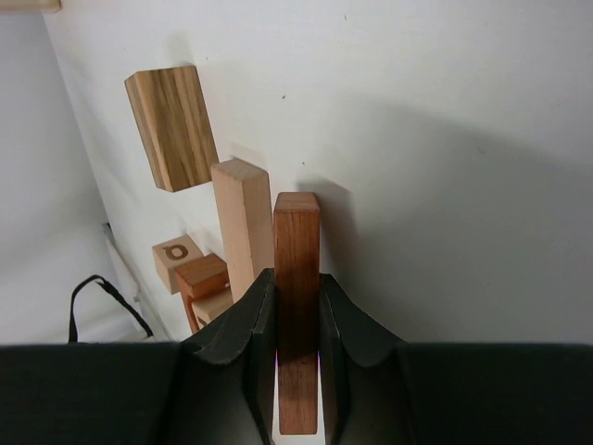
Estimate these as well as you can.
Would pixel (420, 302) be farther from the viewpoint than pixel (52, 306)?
nope

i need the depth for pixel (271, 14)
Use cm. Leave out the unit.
12.4

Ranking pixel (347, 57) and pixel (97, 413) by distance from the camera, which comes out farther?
pixel (347, 57)

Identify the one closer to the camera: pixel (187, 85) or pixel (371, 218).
pixel (371, 218)

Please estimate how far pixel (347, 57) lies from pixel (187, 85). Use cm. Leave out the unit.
10.9

